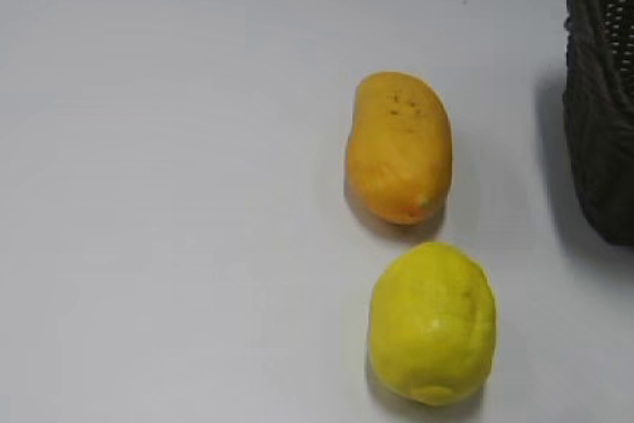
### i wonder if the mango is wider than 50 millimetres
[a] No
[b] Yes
[b] Yes

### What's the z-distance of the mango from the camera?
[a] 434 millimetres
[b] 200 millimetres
[a] 434 millimetres

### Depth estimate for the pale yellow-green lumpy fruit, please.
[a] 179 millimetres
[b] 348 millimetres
[b] 348 millimetres

